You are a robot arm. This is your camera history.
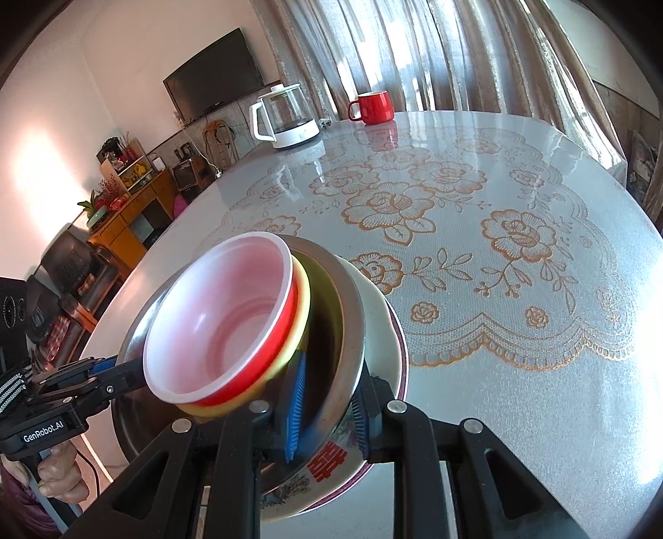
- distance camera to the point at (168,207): 238.7 centimeters
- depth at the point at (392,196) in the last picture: 29.5 centimeters
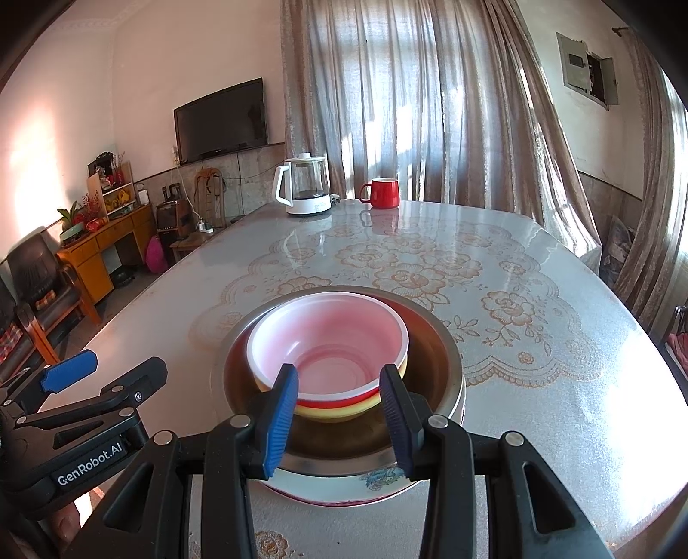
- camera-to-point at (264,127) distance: 169.3 centimeters
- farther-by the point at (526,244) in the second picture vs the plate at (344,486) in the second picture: 39.1 centimeters
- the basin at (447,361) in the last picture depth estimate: 16.4 centimeters
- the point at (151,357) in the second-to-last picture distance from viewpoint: 12.5 centimeters
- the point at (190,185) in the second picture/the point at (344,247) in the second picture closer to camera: the point at (344,247) in the second picture
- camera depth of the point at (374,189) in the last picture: 71.9 centimeters
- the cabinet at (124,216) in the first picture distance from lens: 191.9 centimeters
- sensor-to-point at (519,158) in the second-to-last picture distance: 28.9 centimeters
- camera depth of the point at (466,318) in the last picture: 30.6 centimeters
